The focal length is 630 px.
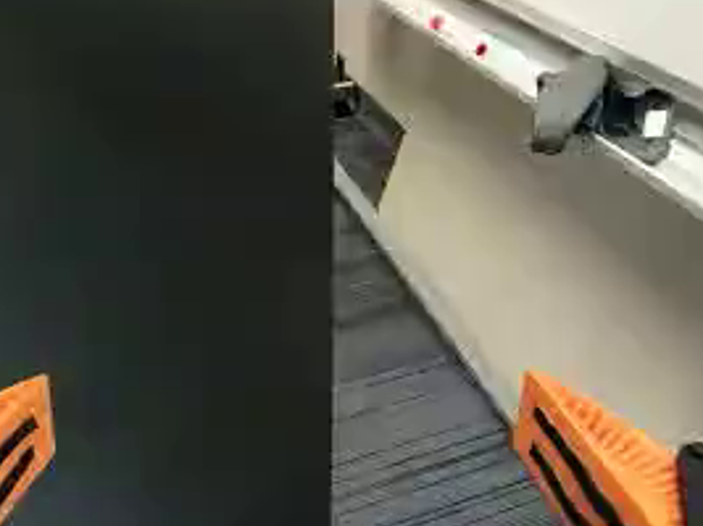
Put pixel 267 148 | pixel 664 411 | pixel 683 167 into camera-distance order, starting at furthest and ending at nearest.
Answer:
pixel 664 411 → pixel 683 167 → pixel 267 148

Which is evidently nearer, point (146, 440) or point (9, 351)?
point (9, 351)

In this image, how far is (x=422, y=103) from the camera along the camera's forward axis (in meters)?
1.386

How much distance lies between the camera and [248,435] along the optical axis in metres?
0.456

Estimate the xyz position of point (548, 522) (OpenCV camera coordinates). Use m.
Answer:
(0.307, 0.412, 1.056)

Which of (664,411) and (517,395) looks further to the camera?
(517,395)

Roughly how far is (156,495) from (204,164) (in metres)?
0.225

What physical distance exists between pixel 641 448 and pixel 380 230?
4.456ft

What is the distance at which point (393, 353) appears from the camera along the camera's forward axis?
1.310 m

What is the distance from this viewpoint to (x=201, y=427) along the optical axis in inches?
15.80

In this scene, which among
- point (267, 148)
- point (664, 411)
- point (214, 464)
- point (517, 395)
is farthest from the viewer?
point (517, 395)

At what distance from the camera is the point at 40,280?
255 mm

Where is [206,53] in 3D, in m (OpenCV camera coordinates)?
(-0.066, -0.095, 0.274)

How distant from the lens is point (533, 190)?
1060 mm

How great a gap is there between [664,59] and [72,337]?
1.968 feet

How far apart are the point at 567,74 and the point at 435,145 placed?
0.707m

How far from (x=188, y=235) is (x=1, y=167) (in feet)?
0.357

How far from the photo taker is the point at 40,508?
31.4 cm

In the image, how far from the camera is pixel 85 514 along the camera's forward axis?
34.5 cm

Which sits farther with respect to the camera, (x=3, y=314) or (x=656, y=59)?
(x=656, y=59)

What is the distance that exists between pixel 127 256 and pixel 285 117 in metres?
0.116

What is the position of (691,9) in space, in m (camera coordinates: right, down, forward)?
(0.301, -0.229, 0.596)

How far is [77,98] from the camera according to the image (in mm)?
233
